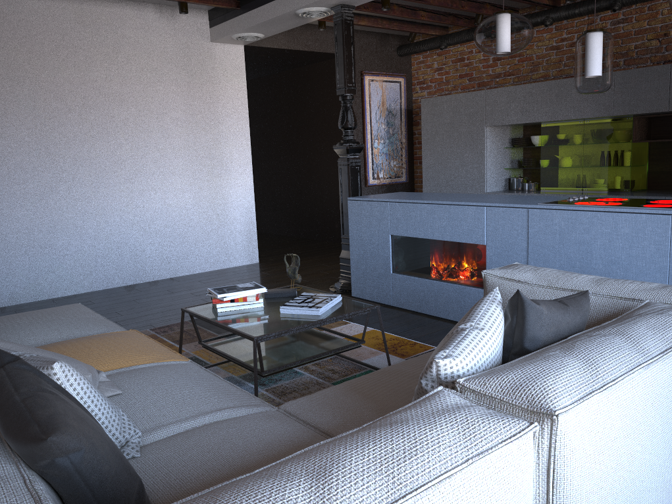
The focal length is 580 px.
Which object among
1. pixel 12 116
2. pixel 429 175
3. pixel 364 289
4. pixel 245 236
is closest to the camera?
pixel 364 289

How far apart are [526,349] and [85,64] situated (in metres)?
5.12

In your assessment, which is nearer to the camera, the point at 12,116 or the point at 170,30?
the point at 12,116

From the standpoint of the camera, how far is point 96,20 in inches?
213

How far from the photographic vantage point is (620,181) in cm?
564

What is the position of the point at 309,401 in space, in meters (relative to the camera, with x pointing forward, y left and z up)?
(1.97, 0.09, -0.50)

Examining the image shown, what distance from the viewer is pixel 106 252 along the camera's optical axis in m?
5.68

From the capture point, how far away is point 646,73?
5.01 m

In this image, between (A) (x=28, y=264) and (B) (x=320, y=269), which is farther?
(B) (x=320, y=269)

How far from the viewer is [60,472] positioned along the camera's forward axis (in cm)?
111

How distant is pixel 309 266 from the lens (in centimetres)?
637

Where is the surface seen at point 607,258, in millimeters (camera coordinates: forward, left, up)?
(3135, -1457, -34)

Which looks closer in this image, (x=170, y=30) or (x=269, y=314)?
(x=269, y=314)

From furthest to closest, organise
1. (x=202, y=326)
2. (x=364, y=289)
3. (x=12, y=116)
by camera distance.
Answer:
(x=12, y=116) → (x=364, y=289) → (x=202, y=326)

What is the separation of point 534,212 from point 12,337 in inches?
113

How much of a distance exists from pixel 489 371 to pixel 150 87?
17.2 ft

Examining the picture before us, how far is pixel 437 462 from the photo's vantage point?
1.02m

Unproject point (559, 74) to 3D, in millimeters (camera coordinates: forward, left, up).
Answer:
(6360, -2434, 1929)

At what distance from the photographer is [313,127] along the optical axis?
808 cm

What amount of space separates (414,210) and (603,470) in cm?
302

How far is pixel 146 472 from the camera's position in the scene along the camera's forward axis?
1480 mm

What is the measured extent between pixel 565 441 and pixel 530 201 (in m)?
2.67

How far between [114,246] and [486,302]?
4.80 metres
